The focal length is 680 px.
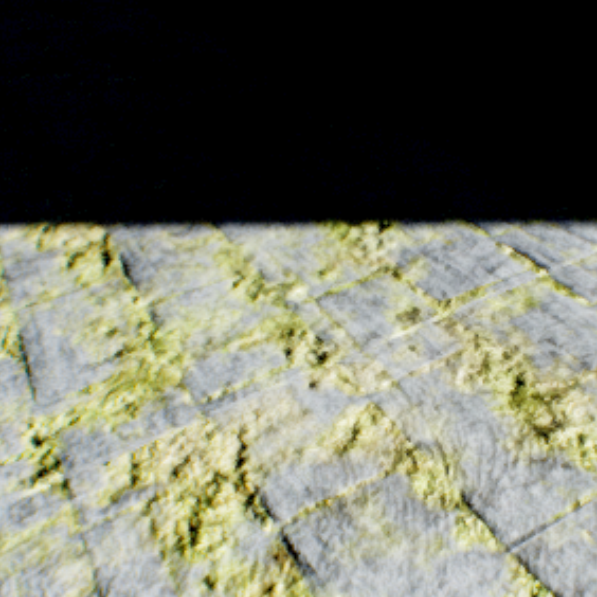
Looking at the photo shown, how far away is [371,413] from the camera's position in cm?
167

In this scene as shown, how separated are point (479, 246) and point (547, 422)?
2.90ft

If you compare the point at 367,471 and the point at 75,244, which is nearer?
the point at 367,471

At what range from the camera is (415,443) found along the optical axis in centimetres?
156

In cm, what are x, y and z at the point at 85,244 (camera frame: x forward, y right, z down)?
(276, -75, -18)

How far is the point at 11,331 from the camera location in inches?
90.9

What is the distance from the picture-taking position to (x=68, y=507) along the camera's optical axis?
5.31 feet

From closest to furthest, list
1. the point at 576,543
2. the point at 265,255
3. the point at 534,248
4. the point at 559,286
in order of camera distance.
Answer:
the point at 576,543
the point at 559,286
the point at 534,248
the point at 265,255

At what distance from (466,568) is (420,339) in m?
0.77

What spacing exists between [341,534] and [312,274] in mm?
1077

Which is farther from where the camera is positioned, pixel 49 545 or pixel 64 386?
pixel 64 386

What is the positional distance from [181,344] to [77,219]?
111 centimetres

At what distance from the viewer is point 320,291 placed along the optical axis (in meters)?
2.20

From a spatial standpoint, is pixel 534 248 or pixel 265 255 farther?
pixel 265 255

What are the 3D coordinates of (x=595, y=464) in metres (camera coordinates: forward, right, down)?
(1.38, 0.66, 0.37)

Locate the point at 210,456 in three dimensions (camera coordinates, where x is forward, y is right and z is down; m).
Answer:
(1.66, -0.20, 0.38)

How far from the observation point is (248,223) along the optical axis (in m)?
2.70

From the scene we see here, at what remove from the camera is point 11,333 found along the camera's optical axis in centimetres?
230

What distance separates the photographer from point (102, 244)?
108 inches

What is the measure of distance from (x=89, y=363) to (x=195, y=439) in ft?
1.68

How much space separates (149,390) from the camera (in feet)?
6.31

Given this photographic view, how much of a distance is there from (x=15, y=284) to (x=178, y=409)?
102cm

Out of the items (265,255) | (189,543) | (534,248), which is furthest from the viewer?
(265,255)
